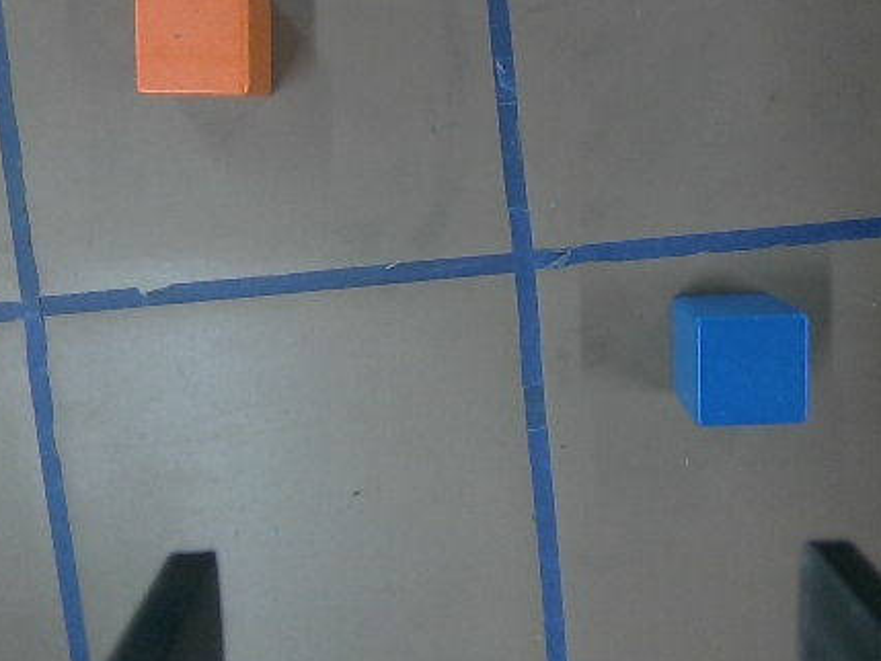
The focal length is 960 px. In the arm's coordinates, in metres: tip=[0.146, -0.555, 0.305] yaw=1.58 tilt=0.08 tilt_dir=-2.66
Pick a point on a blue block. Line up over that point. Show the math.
Blue block: at (738, 345)
Spot straight below the gripper: (483, 316)
Offset right in the image: about 0.110 m
Offset up in the image: about -0.008 m
Image right, in the arm's axes = (cos(yaw), sin(yaw)) = (cos(1.58), sin(1.58)) = (-0.009, 1.000)
Image up, in the arm's axes = (-sin(yaw), cos(yaw)) = (-1.000, -0.009)
Move = offset right * image right + offset up * image up = 0.110 * (-0.009, 1.000) + (-0.008) * (-1.000, -0.009) = (0.007, 0.110) m
Goal = tip + move = (0.146, -0.555) + (0.007, 0.110) = (0.153, -0.445) m
Length of the move = sqrt(0.007^2 + 0.110^2) = 0.110 m
Lined up before moving (within 0.02 m)? 0.110 >= 0.02, so no
